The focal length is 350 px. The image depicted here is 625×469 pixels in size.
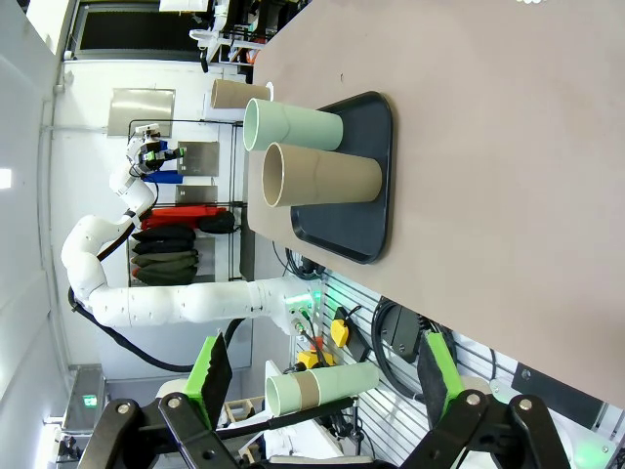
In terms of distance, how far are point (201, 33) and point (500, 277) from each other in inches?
127.21

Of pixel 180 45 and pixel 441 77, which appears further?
pixel 180 45

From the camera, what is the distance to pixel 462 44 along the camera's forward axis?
1.126 ft

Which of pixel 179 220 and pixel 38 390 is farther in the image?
pixel 179 220

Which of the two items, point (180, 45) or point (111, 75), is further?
point (180, 45)

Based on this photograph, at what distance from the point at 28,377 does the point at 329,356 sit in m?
3.355

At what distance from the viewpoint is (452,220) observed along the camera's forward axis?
38.9 centimetres

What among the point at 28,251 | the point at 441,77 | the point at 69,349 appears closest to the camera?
the point at 441,77

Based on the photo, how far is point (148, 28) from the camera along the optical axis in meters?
3.578

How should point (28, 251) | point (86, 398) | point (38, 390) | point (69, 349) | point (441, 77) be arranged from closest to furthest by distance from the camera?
point (441, 77) → point (38, 390) → point (28, 251) → point (86, 398) → point (69, 349)

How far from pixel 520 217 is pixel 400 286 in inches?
8.23

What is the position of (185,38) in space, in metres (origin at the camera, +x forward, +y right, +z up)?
(3.807, -1.651, 2.636)

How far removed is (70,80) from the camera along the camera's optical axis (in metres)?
3.319

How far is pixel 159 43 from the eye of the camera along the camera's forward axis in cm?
368.7

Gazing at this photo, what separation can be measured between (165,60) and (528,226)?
15.232 feet

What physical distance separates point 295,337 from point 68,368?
446.6 centimetres

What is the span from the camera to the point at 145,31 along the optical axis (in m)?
3.564

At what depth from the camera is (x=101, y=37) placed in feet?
10.975

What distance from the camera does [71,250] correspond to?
837mm

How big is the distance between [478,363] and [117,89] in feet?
15.068

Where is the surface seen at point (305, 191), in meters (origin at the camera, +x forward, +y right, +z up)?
(0.447, -0.011, 0.067)

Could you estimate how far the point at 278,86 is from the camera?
864 mm

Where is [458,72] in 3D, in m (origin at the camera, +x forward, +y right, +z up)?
(0.357, 0.169, 0.200)
